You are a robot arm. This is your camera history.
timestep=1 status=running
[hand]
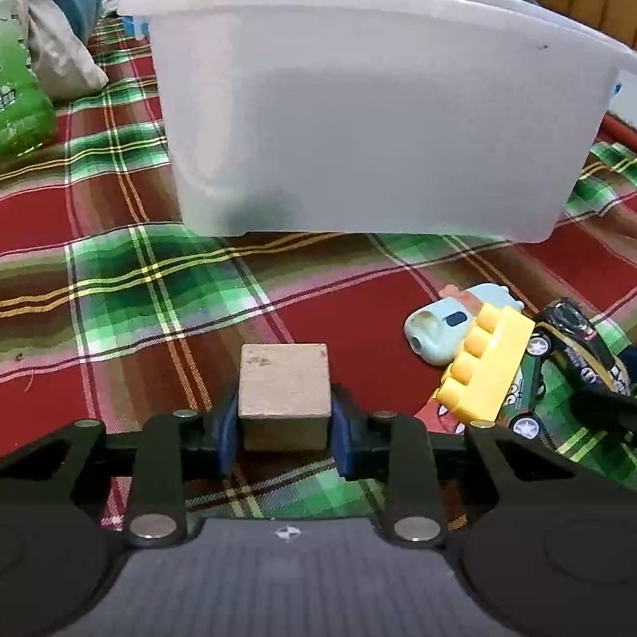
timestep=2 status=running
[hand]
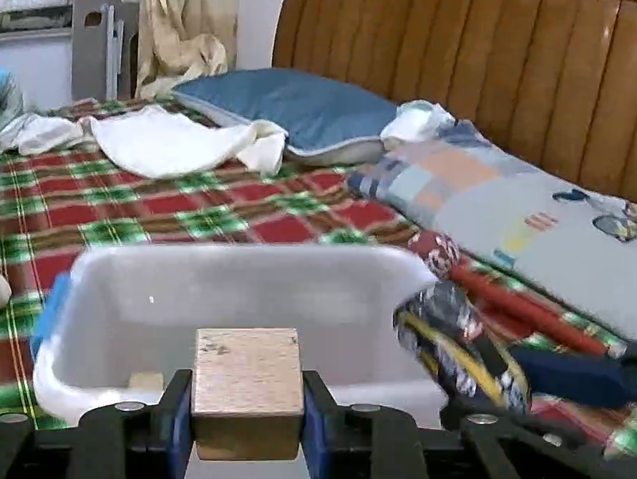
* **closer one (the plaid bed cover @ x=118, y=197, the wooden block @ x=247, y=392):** The wooden block.
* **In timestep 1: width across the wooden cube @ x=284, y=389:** 0.03 metres.
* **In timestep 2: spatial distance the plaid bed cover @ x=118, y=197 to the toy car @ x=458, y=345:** 0.76 metres.
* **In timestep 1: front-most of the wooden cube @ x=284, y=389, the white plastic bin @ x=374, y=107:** The wooden cube.
